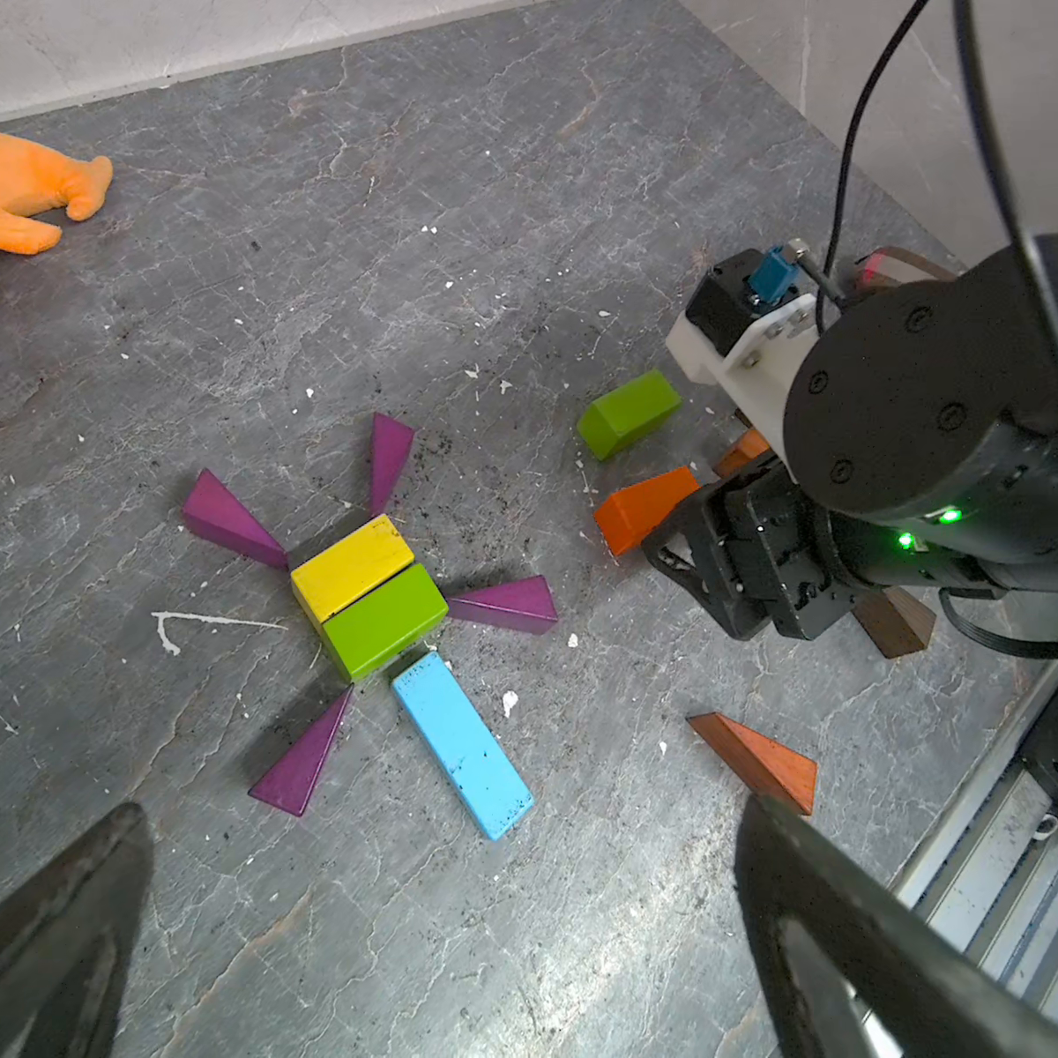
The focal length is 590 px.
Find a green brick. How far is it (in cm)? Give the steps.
Location: (637, 406)
Edges: (584, 440), (671, 386)
Apparent size = √((671 - 584)² + (440 - 386)²) = 102 px
Actual size ≈ 6.7 cm
Distance = focal length × actual size / apparent size = 590 × 6.7 / 102 = 38.8 cm
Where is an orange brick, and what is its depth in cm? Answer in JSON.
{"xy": [620, 523], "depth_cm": 35.6}
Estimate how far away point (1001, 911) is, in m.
0.326
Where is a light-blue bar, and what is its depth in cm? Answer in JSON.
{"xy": [496, 795], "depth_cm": 28.9}
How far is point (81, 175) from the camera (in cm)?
38.3
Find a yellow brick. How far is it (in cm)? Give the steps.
Location: (361, 560)
Edges: (300, 602), (399, 534)
Apparent size = √((399 - 300)² + (602 - 534)²) = 120 px
Actual size ≈ 6.1 cm
Distance = focal length × actual size / apparent size = 590 × 6.1 / 120 = 30.0 cm
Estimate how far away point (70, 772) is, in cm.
27.3
